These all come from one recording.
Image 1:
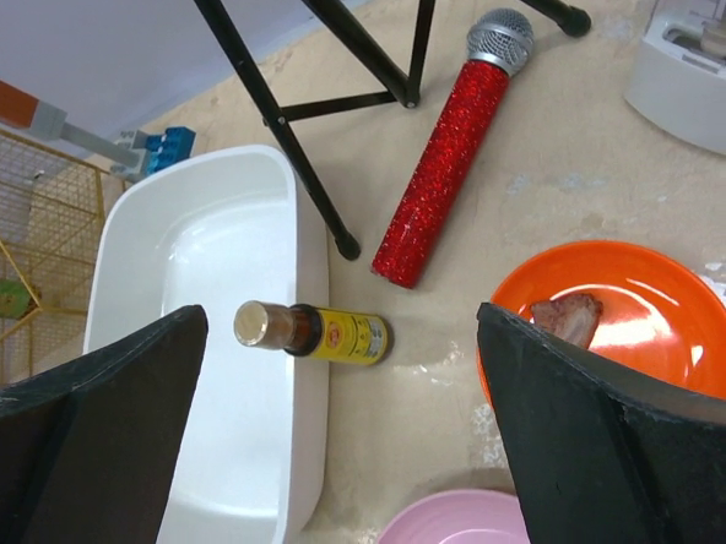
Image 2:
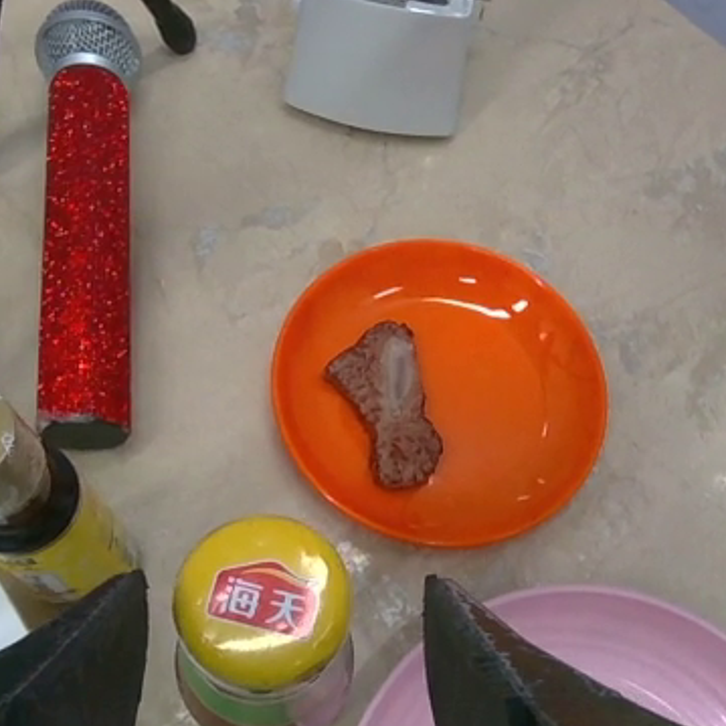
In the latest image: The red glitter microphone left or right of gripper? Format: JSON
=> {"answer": "left"}
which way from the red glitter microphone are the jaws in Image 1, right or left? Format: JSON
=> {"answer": "left"}
